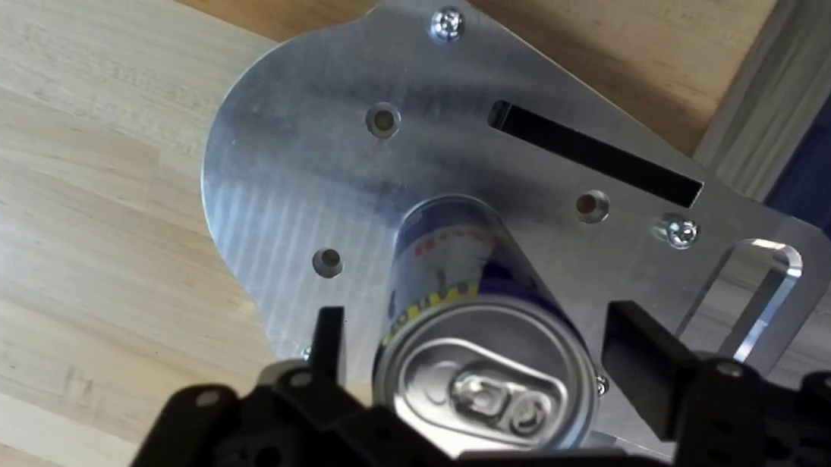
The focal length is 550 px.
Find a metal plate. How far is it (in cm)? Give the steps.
Position in the image: (315, 184)
Edge pixels: (203, 196), (716, 181)
Size in pixels = √((716 − 203)² + (196 − 181)²) = 513 px
Physical size ≈ 22.9 cm
Distance = focal length × physical size / size in pixels = 550 × 22.9 / 513 = 24.6 cm
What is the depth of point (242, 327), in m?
0.30
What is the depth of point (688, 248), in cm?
25.0
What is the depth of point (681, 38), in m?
0.24
